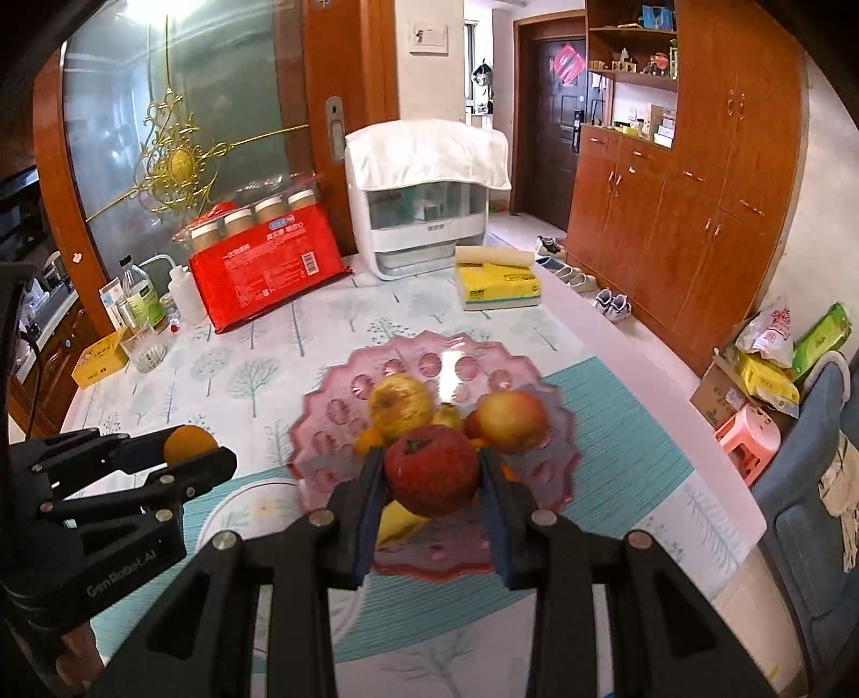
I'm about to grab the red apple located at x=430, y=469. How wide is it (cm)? 3.1cm
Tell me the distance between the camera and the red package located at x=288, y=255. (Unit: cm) 54.3cm
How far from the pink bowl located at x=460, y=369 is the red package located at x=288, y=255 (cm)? 39.7cm
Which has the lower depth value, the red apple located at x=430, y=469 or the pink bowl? the red apple
